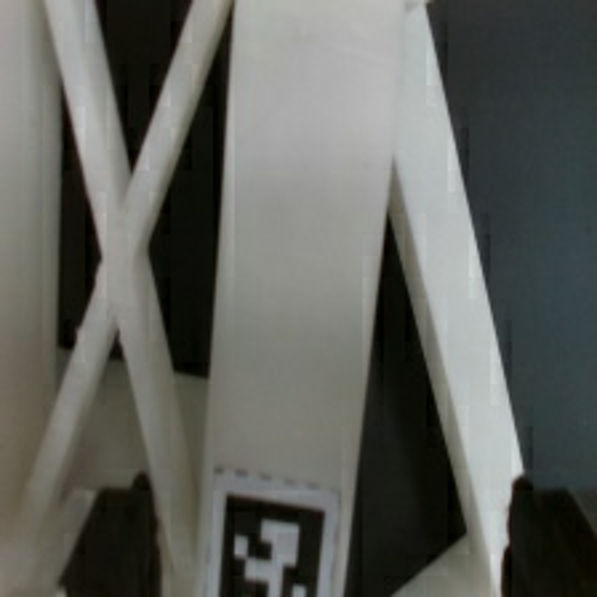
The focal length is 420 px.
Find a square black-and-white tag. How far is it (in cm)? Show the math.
Location: (270, 537)
Edge pixels: (211, 533), (333, 542)
Span in the image = sqrt((333 - 211)^2 + (542 - 533)^2) = 122 px
True span: about 2.5 cm
Distance from the camera = focal length * true span / span in the image = 420 * 2.5 / 122 = 8.6 cm
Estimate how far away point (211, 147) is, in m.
0.169
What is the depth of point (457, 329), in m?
0.157
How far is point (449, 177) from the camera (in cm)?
14.8
